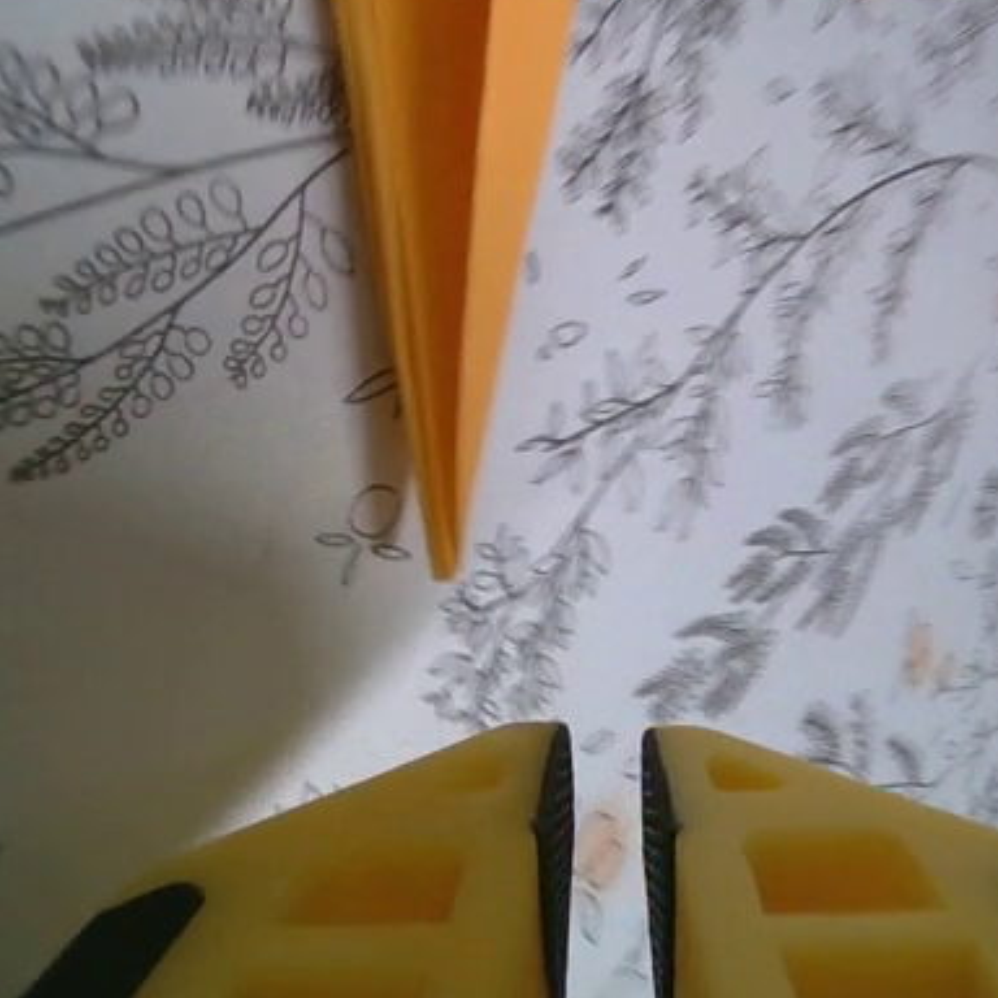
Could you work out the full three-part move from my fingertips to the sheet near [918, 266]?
Right 57 millimetres, up 14 millimetres, forward 103 millimetres
